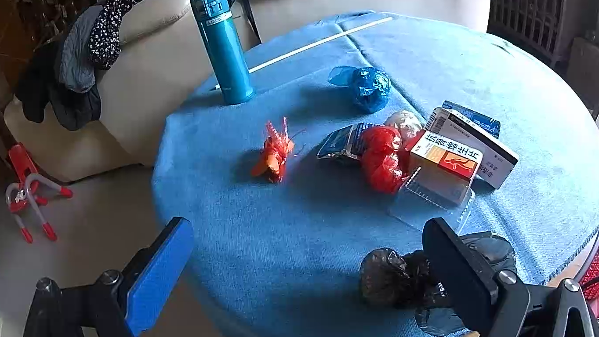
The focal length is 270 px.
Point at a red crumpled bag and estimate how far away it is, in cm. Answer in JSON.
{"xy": [379, 158], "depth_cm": 31.3}
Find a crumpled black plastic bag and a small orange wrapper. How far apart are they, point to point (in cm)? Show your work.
Crumpled black plastic bag: at (395, 276), depth: about 19.5 cm
Small orange wrapper: at (274, 154), depth: about 38.2 cm
Offset in the image plane: about 15.1 cm
Depth offset = 38.2 - 19.5 = 18.7 cm
Straight-line distance = sqrt(offset in the image plane^2 + depth offset^2) = sqrt(15.1^2 + 18.7^2) = 24.0 cm
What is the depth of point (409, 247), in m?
0.260
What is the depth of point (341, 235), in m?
0.289
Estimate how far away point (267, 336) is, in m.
0.214
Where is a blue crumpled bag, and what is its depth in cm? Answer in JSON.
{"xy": [368, 88], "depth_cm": 43.1}
